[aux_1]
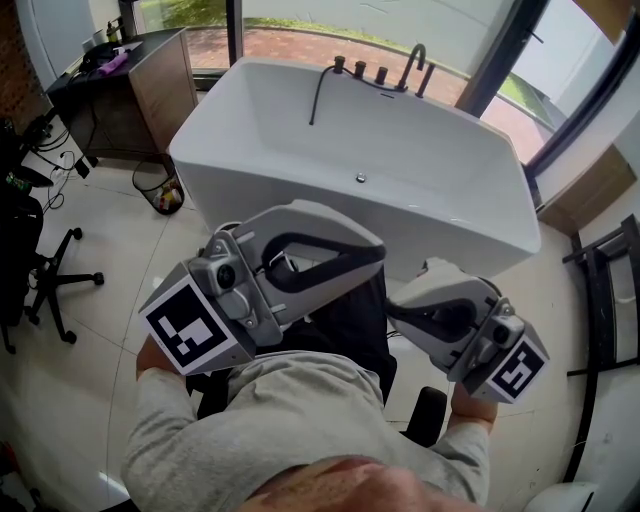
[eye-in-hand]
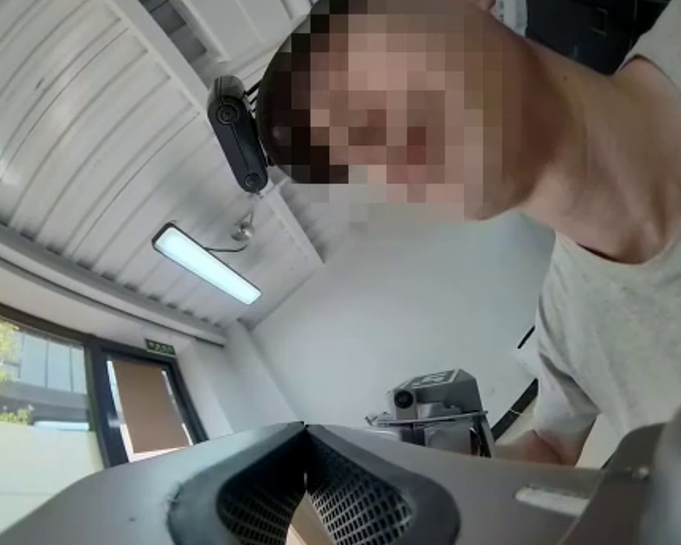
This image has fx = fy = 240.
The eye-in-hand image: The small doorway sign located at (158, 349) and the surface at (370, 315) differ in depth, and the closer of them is the small doorway sign located at (158, 349).
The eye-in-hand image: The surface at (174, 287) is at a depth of 1.9 m.
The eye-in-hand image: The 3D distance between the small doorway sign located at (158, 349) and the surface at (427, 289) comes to 2.7 m.
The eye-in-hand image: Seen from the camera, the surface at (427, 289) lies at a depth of 2.6 m.
